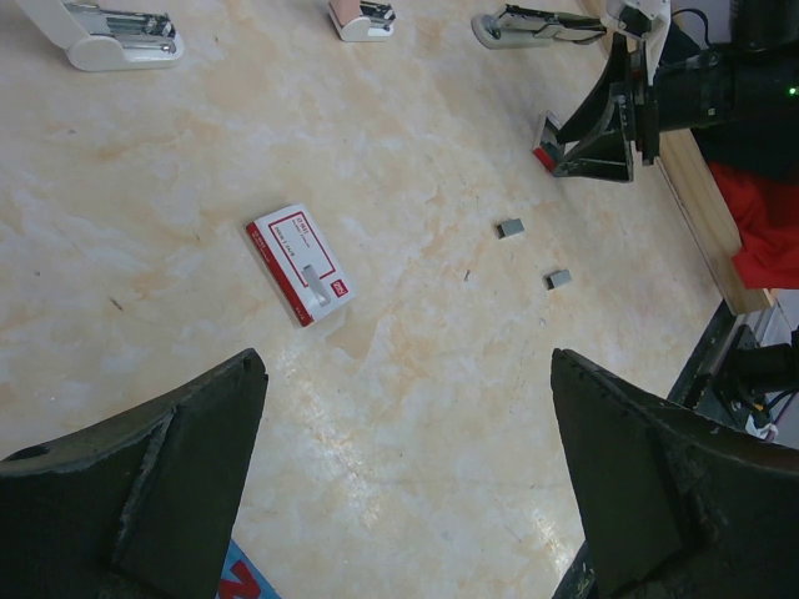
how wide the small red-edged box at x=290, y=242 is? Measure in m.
0.039
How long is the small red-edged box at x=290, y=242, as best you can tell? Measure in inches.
2.7
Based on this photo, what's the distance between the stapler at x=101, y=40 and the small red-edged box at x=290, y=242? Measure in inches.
5.4
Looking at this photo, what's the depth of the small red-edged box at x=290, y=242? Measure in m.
0.291
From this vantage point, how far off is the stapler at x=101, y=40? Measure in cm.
24.5
